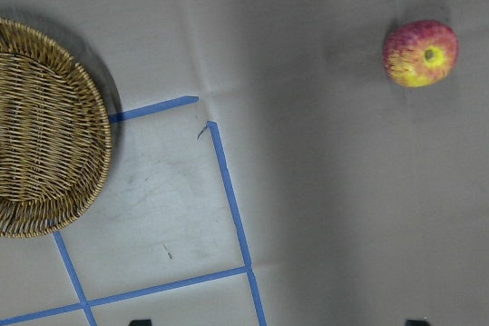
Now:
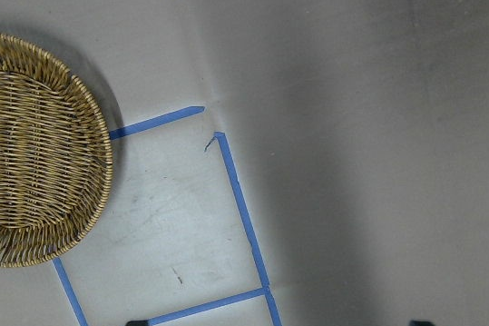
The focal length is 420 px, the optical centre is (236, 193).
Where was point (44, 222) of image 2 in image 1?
[46, 196]
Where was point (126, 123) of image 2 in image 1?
[125, 109]
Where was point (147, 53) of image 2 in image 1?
[147, 43]
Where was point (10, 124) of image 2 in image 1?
[15, 104]
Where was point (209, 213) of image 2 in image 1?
[198, 196]
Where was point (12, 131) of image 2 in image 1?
[17, 110]
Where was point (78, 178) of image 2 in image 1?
[78, 158]
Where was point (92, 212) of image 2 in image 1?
[92, 191]
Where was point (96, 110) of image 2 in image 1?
[98, 96]
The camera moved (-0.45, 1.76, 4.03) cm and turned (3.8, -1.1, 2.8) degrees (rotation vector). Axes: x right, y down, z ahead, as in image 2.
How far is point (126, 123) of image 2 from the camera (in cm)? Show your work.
Match in image 1: (125, 109)
Lens distortion: small
Corrected for the turn = (125, 109) rotated by (-3.8, 1.1, -2.8) degrees = (131, 143)
Parallax in y = 143 - 123 = 20 px
Pixels from centre = 143 - 193 = -50 px
Depth = (focal length * move down - pixels from centre * move ahead) / parallax = (420 * 1.76 - (-50) * 4.03) / 20 = (739.2 - (-201.5)) / 20 = 940.7 / 20 = 47.0 cm
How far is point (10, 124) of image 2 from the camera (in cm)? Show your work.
Match in image 1: (15, 104)
Lens distortion: small
Corrected for the turn = (15, 104) rotated by (-3.8, 1.1, -2.8) degrees = (24, 144)
Parallax in y = 144 - 124 = 20 px
Pixels from centre = 144 - 193 = -49 px
Depth = (focal length * move down - pixels from centre * move ahead) / parallax = (420 * 1.76 - (-49) * 4.03) / 20 = (739.2 - (-197.47)) / 20 = 936.67 / 20 = 46.8 cm
